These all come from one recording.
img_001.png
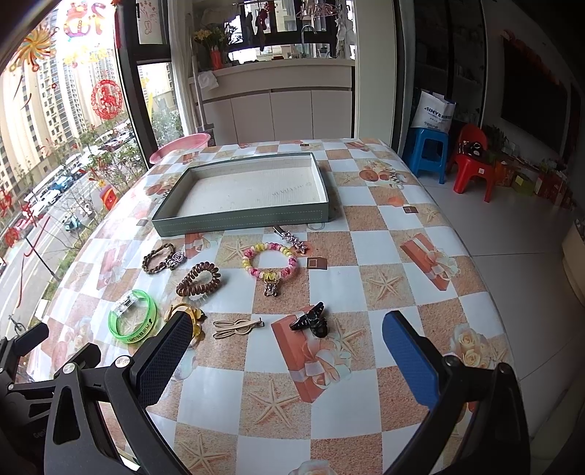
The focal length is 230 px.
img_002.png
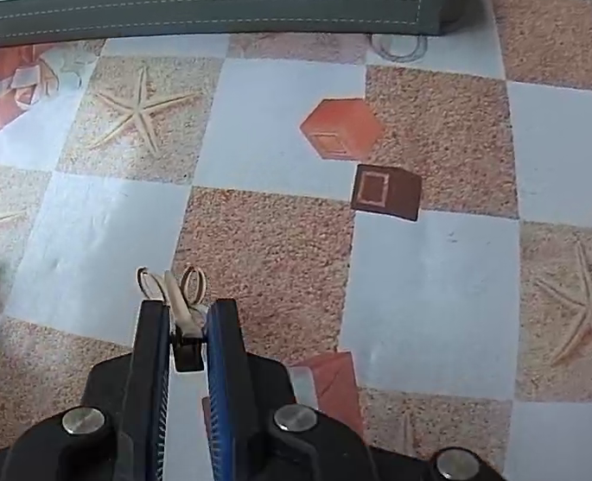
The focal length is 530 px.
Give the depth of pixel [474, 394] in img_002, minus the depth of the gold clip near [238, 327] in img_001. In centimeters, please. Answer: -5.7 cm
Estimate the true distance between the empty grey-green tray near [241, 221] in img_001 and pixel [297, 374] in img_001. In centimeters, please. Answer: 23.0 cm
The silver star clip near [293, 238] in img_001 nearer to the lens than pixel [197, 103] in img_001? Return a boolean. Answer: true
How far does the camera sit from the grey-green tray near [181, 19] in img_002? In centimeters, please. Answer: 22.5 cm
